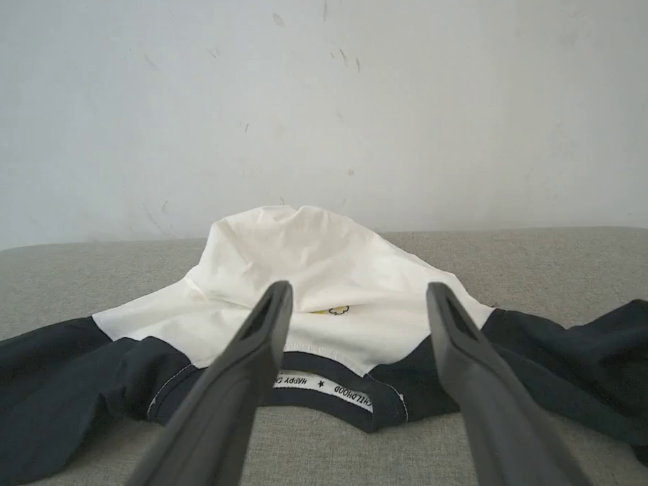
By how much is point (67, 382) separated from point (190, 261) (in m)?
0.19

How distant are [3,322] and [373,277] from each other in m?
0.39

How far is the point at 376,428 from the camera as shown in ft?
0.74

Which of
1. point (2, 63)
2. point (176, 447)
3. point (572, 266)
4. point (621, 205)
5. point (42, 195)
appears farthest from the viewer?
point (42, 195)

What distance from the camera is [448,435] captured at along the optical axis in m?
0.22

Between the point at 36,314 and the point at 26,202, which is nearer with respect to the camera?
the point at 36,314

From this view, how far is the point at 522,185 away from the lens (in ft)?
1.67

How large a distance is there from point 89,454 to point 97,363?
7.0 centimetres

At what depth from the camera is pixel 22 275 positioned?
0.50m

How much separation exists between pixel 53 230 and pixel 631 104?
102.2cm

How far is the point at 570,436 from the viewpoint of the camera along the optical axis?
203mm

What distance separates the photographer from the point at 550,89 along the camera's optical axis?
1.425 ft

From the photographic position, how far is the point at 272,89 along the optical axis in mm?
516

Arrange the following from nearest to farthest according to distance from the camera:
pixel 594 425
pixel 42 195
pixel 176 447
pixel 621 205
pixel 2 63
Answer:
1. pixel 176 447
2. pixel 594 425
3. pixel 621 205
4. pixel 2 63
5. pixel 42 195

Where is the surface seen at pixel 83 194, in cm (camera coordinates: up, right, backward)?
(8.9, -44.5, -69.1)

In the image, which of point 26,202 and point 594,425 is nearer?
point 594,425

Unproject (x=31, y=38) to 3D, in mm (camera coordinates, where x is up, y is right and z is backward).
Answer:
(303, -434, -546)

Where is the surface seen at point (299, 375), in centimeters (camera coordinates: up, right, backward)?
(-9.9, -1.9, -26.6)

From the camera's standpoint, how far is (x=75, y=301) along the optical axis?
0.41 meters

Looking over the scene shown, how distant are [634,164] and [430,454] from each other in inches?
20.21

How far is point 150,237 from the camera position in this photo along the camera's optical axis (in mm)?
718

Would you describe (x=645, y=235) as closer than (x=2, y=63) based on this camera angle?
Yes

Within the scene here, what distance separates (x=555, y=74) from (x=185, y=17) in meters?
0.49
